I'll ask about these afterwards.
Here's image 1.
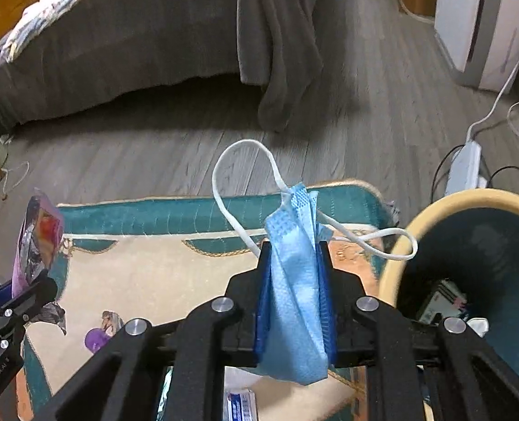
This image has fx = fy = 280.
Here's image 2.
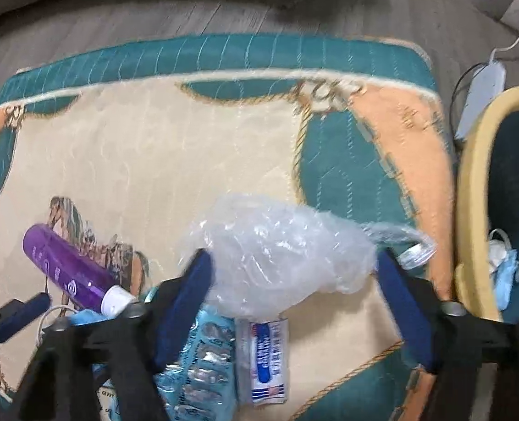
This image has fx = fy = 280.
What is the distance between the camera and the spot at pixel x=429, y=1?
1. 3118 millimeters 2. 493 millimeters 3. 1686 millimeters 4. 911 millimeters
2.

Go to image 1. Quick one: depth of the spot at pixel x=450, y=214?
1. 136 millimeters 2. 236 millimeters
2.

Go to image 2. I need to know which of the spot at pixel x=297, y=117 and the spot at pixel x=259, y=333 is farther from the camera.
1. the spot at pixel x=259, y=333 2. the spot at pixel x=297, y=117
2.

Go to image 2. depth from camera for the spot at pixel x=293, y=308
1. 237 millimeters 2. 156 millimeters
2.

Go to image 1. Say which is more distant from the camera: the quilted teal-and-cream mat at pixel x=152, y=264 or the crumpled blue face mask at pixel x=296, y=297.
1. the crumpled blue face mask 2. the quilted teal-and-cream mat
2.

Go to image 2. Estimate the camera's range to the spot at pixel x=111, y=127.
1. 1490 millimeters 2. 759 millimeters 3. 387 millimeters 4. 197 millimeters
4.

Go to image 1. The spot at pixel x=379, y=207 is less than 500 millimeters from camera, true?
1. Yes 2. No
1.

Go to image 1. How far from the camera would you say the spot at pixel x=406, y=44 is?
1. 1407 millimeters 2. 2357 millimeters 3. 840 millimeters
3.

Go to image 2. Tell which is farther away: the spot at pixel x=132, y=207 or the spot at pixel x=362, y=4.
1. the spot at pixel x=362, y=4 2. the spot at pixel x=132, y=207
1.

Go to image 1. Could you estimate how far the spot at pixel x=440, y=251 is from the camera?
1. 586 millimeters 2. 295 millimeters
2.

